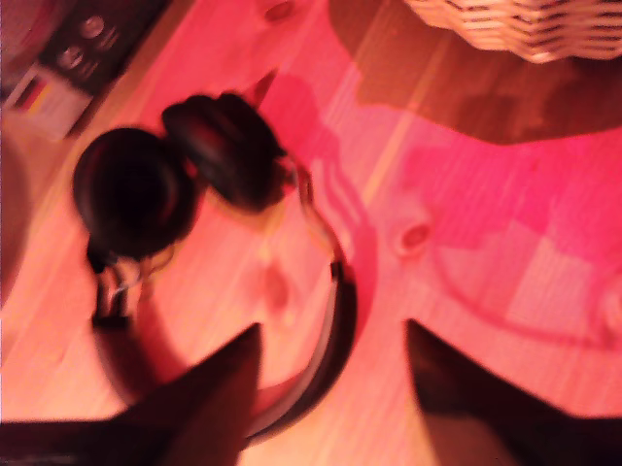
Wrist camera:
The range from the camera to point (424, 311) is 225 mm.
The range from the camera to point (302, 439) is 231 mm.
The range from the camera to point (110, 428) is 60 mm.
The range from the camera to point (499, 106) is 236 mm.
